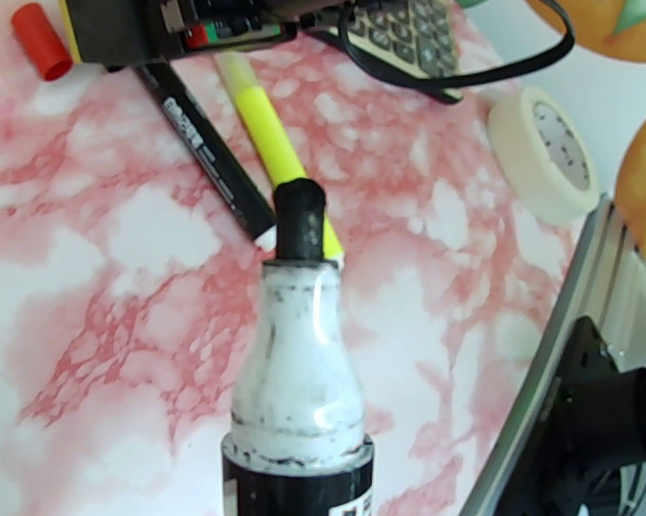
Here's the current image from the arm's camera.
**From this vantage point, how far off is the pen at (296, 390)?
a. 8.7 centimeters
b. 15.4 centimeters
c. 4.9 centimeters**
c. 4.9 centimeters

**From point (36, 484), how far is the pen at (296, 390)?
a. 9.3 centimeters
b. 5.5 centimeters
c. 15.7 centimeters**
c. 15.7 centimeters

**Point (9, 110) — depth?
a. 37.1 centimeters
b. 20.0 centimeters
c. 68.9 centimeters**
b. 20.0 centimeters

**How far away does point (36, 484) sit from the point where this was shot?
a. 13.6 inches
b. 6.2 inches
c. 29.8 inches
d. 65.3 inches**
b. 6.2 inches

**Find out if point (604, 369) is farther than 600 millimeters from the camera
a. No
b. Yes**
a. No

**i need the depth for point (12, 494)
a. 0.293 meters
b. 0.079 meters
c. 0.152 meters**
c. 0.152 meters

